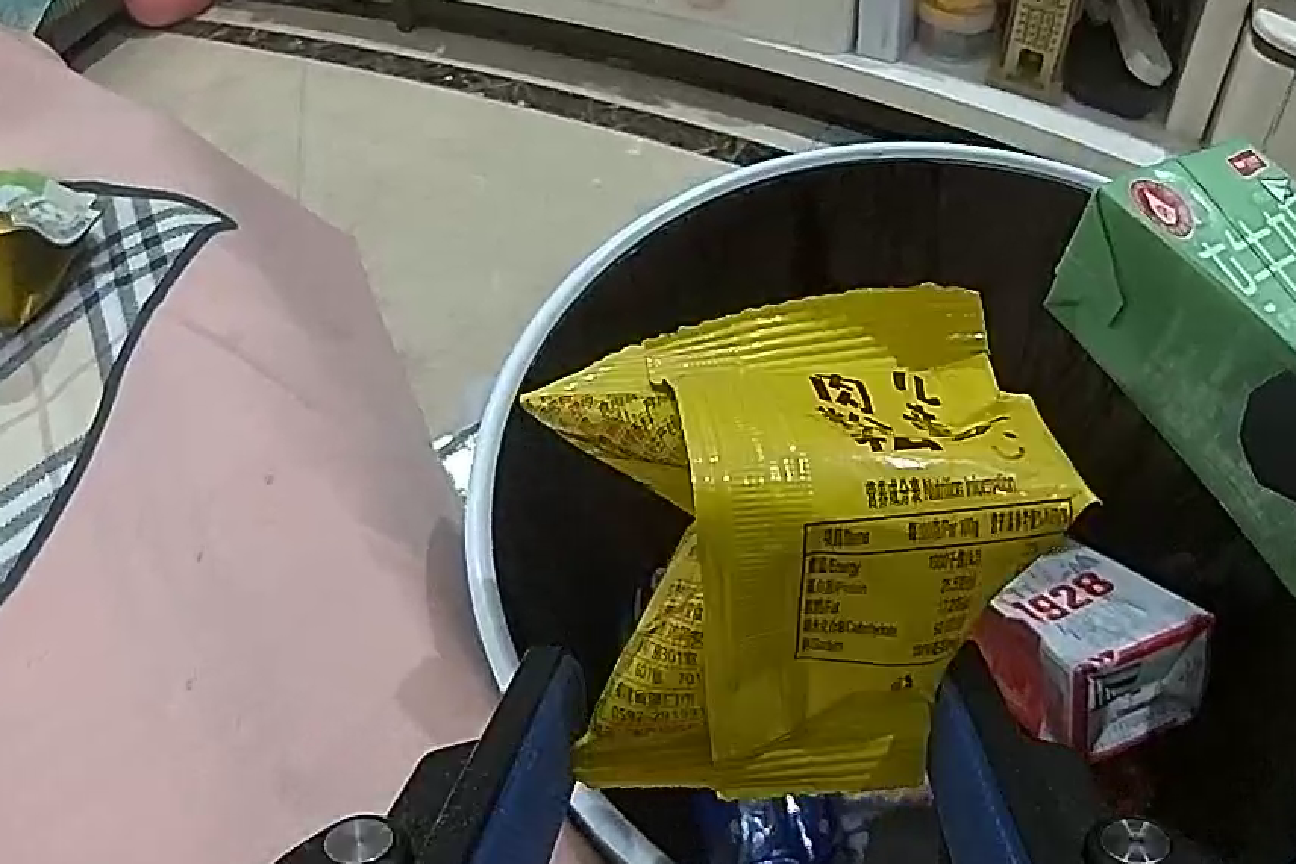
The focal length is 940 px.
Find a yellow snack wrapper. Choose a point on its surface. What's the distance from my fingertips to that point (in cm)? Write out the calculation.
Where the fingertips would meet: at (742, 673), depth ~ 13.1 cm
Yellow snack wrapper: at (860, 476), depth ~ 9.5 cm
Forward = object depth - fingertip depth = 9.5 - 13.1 = -3.6 cm
Right of the fingertips ~ 1.2 cm
Down from the fingertips ~ -3.0 cm
Straight-line distance = sqrt(forward**2 + right**2 + down**2) = sqrt((-3.6)**2 + 1.2**2 + (-3.0)**2) = 4.8 cm
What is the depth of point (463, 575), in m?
0.20
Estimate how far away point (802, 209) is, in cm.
24.1
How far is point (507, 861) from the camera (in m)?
0.09
